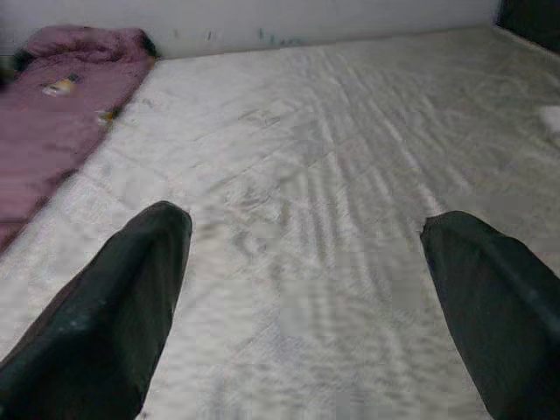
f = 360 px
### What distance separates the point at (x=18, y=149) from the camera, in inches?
about 33.1 inches

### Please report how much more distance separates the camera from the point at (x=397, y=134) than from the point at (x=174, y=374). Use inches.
about 14.4 inches

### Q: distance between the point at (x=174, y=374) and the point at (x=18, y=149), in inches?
about 28.7 inches

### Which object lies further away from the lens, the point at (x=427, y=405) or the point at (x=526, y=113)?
the point at (x=526, y=113)

